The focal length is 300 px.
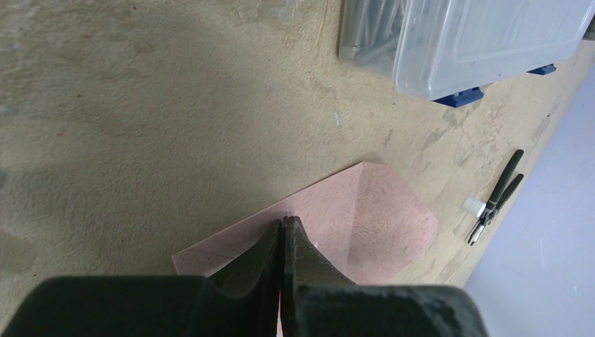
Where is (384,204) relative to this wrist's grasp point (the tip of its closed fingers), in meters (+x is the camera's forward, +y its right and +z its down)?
(0.057, 0.064, -0.002)

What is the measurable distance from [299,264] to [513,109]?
36.3 centimetres

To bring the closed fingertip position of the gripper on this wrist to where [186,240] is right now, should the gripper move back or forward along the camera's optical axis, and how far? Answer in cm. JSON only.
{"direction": "back", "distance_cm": 3.1}

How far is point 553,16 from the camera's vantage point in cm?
15.2

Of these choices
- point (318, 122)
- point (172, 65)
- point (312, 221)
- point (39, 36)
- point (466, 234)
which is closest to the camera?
point (39, 36)

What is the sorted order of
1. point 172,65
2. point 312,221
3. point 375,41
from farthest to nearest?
point 312,221 → point 375,41 → point 172,65

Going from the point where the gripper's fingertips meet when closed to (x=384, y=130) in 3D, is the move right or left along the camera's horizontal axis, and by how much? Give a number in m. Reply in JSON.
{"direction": "right", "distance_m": 0.057}

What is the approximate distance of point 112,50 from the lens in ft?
0.249

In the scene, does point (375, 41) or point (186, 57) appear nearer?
point (186, 57)

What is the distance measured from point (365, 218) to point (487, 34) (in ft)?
0.418

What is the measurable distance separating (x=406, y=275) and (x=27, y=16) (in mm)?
376

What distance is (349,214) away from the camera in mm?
192

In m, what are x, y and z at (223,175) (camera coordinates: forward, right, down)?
(0.116, -0.030, 0.002)

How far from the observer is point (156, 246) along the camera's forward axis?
11.0 centimetres

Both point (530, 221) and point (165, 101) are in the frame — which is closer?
point (165, 101)

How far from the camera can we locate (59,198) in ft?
0.271

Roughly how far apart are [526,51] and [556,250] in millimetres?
690

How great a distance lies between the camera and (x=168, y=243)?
0.370ft

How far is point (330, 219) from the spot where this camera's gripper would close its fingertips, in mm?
41

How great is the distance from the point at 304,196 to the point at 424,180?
0.471ft

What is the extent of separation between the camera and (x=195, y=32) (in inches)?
3.43

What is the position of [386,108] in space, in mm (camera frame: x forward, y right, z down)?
(169, 47, -35)

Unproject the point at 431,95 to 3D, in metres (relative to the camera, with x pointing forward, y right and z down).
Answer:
(0.102, 0.044, -0.026)

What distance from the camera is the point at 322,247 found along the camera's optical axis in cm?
18.9

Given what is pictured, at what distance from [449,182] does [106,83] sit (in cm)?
30.2

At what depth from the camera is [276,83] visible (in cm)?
11.3
